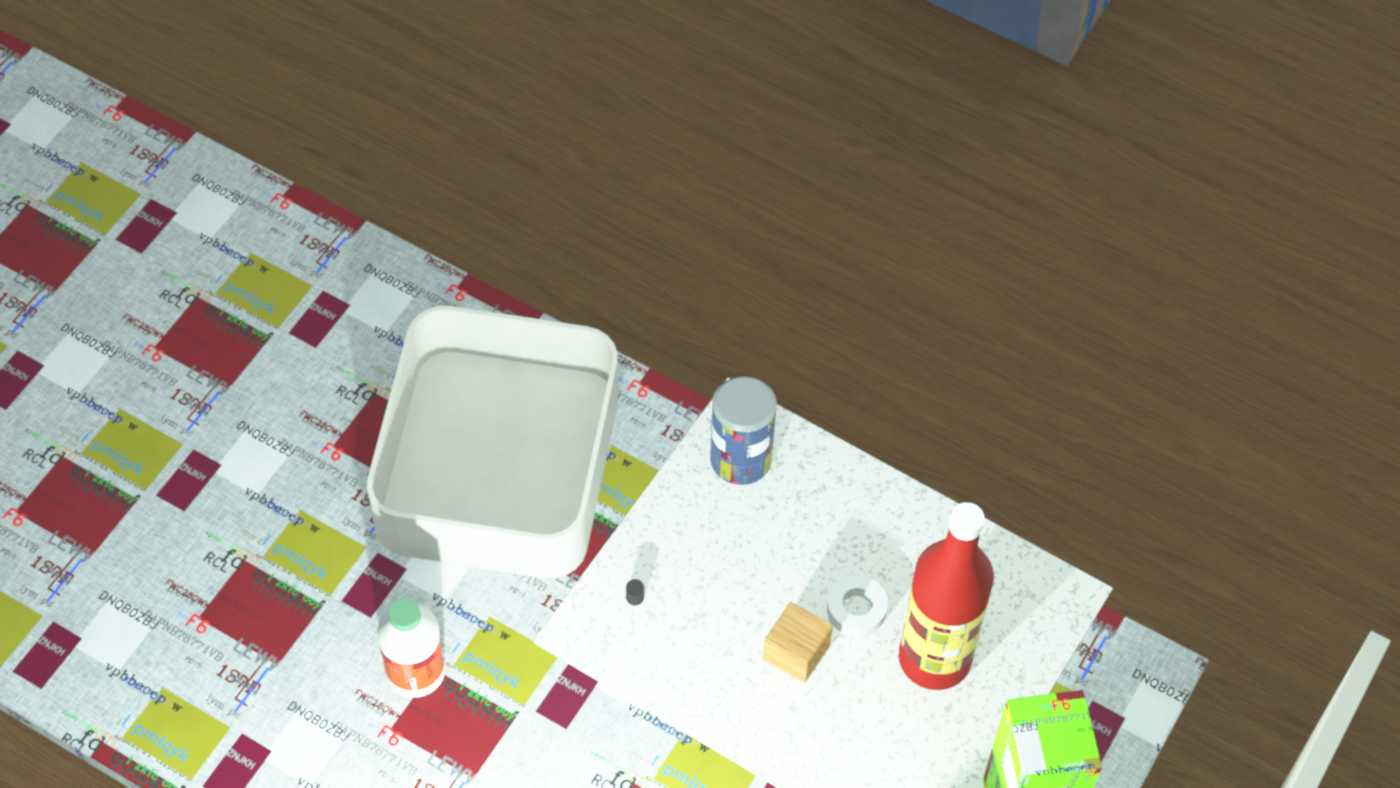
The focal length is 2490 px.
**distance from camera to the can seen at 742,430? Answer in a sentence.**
The camera sees the can seen at 742,430 at a depth of 254 cm.

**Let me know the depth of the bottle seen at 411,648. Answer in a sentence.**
Along the camera's viewing axis, the bottle seen at 411,648 is 243 cm out.

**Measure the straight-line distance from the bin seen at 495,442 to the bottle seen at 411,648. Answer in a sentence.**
The 3D distance between the bin seen at 495,442 and the bottle seen at 411,648 comes to 31 cm.

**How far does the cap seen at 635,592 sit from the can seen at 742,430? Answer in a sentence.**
The straight-line distance between the can seen at 742,430 and the cap seen at 635,592 is 20 cm.

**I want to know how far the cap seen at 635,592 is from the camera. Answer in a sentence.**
The distance from the camera to the cap seen at 635,592 is 255 cm.

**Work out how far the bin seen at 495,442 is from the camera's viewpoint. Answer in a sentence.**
The bin seen at 495,442 is at a depth of 266 cm.

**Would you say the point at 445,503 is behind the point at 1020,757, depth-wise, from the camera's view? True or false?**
True

